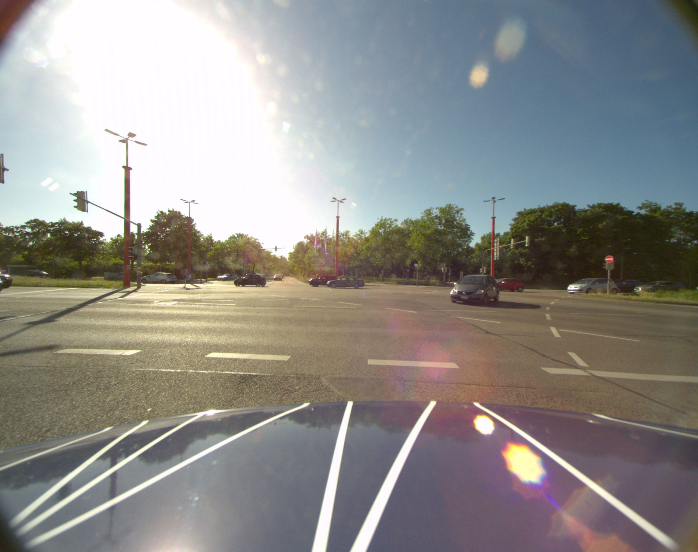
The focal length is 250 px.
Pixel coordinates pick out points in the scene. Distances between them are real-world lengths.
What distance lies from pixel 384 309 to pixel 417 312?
5.07 ft

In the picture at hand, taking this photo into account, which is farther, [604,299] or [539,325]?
[604,299]

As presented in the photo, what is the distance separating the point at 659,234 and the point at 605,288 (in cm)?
2267

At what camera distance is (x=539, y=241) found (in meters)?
36.4

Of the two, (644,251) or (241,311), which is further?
(644,251)

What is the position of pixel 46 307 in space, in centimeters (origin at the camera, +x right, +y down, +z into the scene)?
(-1293, 123, 1044)

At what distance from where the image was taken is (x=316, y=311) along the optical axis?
10565mm

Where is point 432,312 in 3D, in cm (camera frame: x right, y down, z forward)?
(381, 157, 1140)

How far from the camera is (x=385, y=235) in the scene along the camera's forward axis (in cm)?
5341

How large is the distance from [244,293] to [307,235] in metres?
32.2

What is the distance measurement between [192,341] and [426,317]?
8100mm

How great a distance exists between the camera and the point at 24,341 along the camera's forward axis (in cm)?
589

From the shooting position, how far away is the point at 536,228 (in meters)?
37.3

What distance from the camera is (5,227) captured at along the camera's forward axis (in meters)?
46.6

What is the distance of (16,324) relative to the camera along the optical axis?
7572 mm

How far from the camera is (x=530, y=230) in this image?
38.2 meters

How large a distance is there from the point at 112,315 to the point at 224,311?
12.4 feet

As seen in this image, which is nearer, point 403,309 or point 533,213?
point 403,309

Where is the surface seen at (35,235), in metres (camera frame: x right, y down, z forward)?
(-63.39, -8.77, 49.33)

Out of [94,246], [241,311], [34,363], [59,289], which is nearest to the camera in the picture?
[34,363]

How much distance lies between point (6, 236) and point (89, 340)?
8160cm

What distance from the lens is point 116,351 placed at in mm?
5204

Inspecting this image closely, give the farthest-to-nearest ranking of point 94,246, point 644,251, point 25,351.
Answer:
1. point 94,246
2. point 644,251
3. point 25,351
